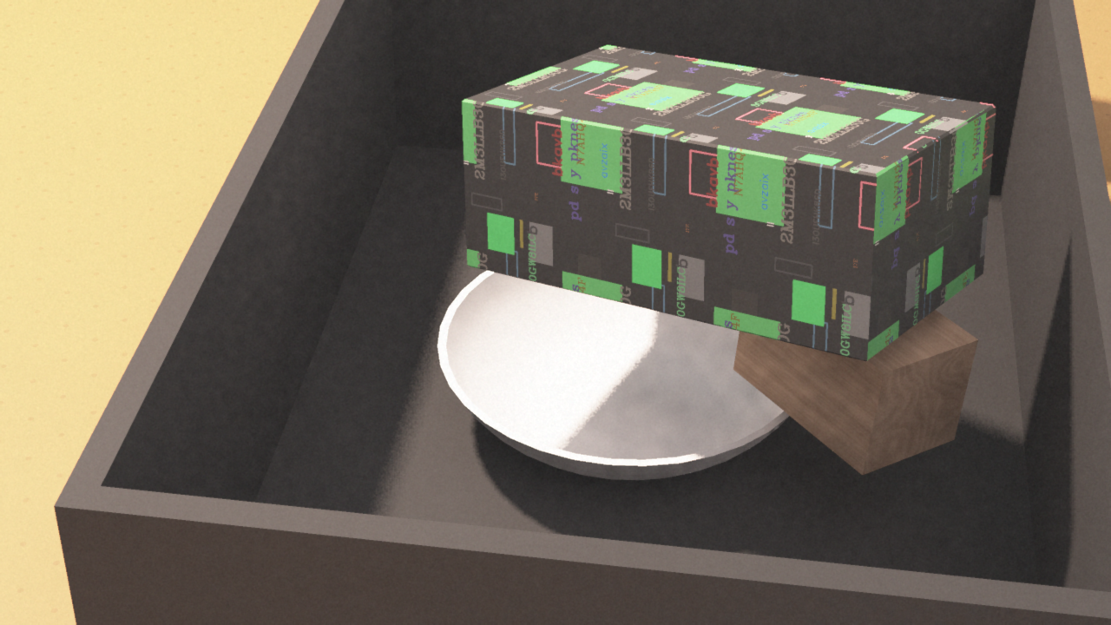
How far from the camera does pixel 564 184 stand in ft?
2.126

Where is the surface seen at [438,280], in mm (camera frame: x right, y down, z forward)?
(-50, -13, 807)

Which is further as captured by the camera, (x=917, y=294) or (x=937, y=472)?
(x=937, y=472)

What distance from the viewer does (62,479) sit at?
0.705 meters

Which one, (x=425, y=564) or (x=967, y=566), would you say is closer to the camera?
(x=425, y=564)

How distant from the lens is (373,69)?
2.716 feet

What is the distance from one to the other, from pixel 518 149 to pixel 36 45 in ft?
1.370

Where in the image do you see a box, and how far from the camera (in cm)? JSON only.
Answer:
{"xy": [731, 194], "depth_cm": 61.0}

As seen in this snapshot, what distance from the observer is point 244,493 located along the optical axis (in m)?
0.676

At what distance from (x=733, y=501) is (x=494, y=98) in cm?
17.1

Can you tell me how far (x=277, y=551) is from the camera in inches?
20.22

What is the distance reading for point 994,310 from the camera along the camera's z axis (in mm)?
795

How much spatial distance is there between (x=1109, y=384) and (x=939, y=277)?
0.086m

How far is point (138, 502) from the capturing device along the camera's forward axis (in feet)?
1.696

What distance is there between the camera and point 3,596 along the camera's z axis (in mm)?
655

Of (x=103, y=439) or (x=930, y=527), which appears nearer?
(x=103, y=439)

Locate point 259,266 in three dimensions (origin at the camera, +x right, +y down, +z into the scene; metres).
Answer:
(-0.104, -0.016, 0.668)

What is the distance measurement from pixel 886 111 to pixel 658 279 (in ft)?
0.315
